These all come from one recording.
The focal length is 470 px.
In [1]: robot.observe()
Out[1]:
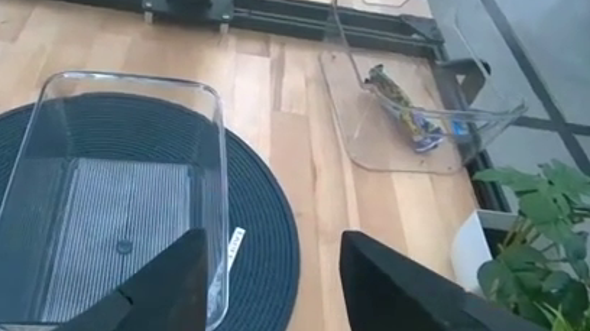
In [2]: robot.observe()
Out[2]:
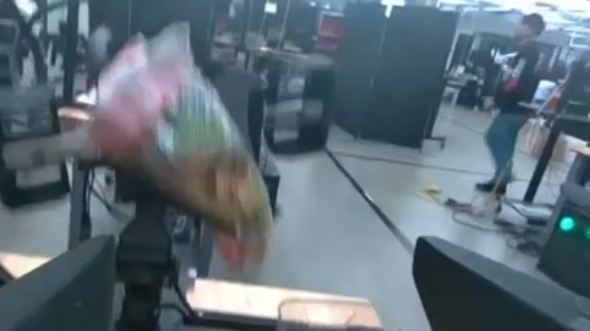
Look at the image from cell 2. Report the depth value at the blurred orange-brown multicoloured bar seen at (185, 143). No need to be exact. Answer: 205 mm
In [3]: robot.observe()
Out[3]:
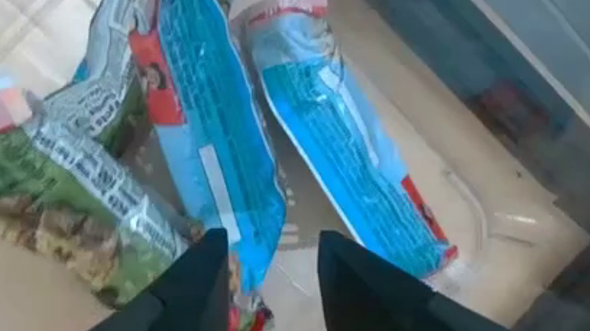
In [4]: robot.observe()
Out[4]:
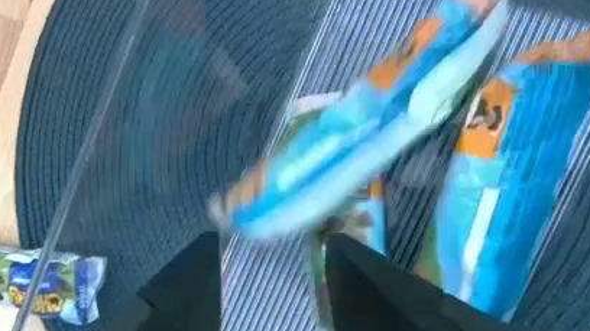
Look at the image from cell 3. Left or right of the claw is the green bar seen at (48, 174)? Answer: left
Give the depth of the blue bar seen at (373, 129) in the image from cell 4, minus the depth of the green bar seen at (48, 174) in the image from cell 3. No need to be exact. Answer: 30 mm
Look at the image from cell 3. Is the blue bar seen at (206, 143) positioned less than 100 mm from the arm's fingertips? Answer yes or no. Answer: yes
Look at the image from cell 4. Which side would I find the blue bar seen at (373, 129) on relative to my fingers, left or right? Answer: right
